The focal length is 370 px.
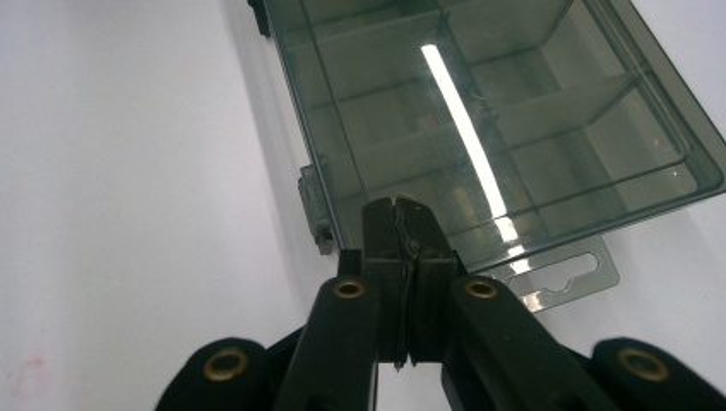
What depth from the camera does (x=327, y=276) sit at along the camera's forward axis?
155mm

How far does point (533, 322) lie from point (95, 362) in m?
0.162

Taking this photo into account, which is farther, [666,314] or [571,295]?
[666,314]

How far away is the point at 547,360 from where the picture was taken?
53 millimetres

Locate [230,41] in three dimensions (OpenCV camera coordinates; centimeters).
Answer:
(-6.8, -8.4, 19.1)

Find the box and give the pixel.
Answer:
(478,129)

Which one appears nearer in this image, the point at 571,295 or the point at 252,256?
the point at 571,295

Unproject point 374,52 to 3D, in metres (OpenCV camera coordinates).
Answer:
(0.005, -0.064, 0.155)

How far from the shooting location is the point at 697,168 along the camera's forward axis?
0.411 ft

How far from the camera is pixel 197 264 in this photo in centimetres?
15.6

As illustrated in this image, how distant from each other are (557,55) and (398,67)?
0.082 meters

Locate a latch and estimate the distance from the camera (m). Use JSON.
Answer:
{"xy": [315, 206], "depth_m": 0.128}

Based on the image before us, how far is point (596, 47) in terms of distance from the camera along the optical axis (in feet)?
0.507

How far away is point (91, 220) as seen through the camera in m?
0.161

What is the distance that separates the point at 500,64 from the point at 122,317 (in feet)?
0.676

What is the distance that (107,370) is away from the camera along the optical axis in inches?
5.63

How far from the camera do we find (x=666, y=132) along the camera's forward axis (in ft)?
0.443

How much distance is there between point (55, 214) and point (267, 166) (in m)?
0.094
